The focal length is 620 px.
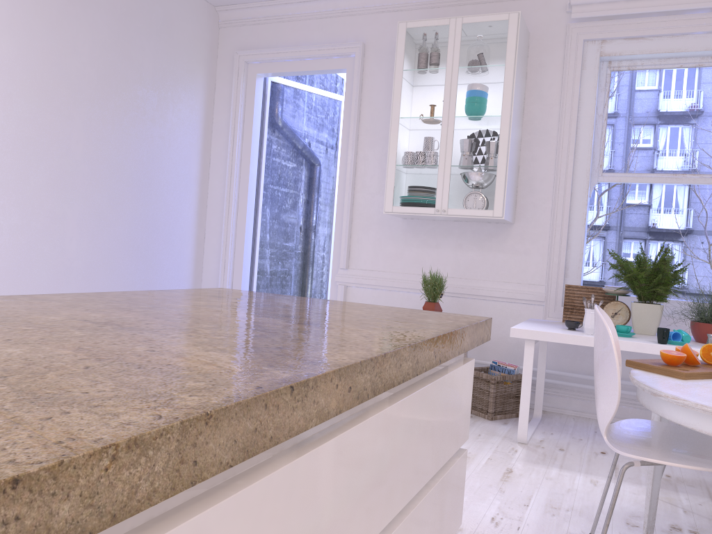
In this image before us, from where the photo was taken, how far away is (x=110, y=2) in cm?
418

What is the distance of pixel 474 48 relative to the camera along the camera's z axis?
398cm

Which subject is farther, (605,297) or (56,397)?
(605,297)

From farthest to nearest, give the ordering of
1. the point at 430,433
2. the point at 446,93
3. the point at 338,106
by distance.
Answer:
the point at 338,106, the point at 446,93, the point at 430,433

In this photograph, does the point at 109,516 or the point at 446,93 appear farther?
the point at 446,93

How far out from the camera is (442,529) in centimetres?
98

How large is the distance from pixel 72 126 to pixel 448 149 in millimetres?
2439

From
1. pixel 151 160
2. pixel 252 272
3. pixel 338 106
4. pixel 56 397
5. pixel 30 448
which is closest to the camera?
pixel 30 448

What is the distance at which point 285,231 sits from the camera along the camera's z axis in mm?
5580

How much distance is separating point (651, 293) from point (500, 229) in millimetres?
1162

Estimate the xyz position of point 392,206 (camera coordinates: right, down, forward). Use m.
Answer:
(0.25, -0.41, 4.20)

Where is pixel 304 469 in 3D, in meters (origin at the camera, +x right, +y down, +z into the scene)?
(-0.04, 0.17, 0.52)

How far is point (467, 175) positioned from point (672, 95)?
1435 millimetres

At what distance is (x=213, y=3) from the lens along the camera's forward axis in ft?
16.8

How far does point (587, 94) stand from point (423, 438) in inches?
151

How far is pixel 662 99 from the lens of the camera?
13.2ft

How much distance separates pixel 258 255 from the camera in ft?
17.7

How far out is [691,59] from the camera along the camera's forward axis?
3.95 m

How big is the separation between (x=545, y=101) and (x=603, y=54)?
1.52 feet

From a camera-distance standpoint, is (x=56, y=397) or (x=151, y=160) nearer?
(x=56, y=397)

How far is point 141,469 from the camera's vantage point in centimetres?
34

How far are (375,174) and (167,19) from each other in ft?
6.48

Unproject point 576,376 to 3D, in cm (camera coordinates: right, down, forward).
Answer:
(144, 71, 402)
